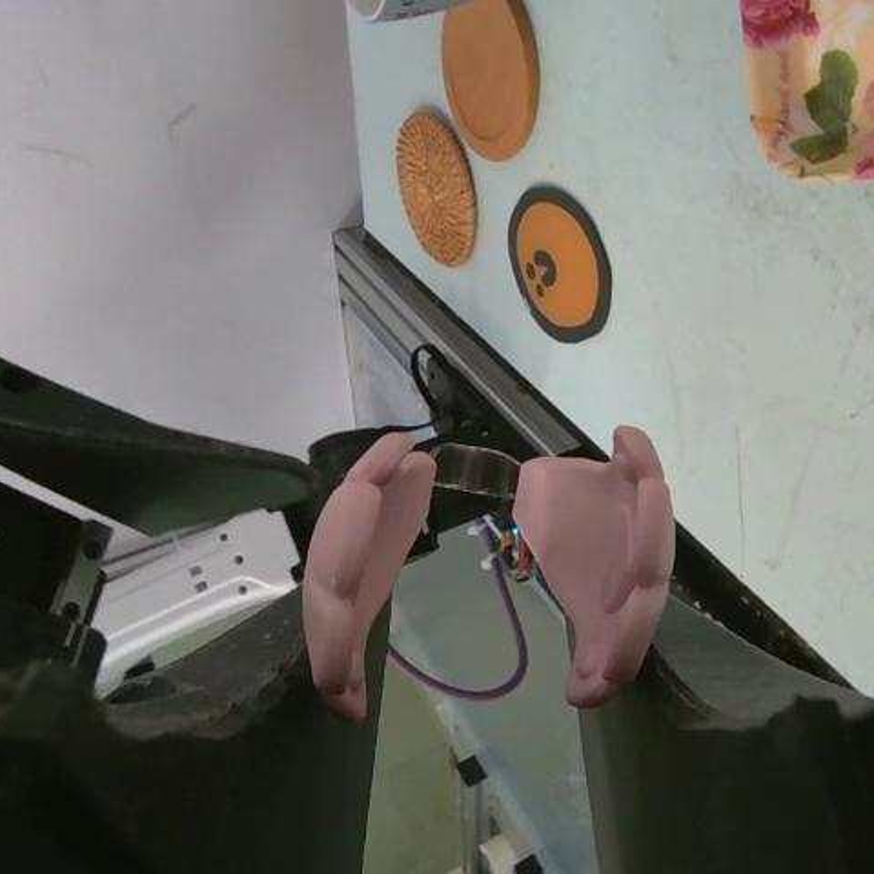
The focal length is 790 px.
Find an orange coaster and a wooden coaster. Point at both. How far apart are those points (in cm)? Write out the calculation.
Orange coaster: at (561, 264), depth ≈ 40.7 cm
Wooden coaster: at (432, 162), depth ≈ 48.9 cm
Difference across the image ≈ 10.9 cm
Depth difference = 48.9 − 40.7 = 8.2 cm
Distance = √(difference across the image² + depth difference²) = √(10.9² + 8.2²) = 13.6 cm
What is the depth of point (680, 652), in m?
0.082
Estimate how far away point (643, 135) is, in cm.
32.5
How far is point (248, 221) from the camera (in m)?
0.695
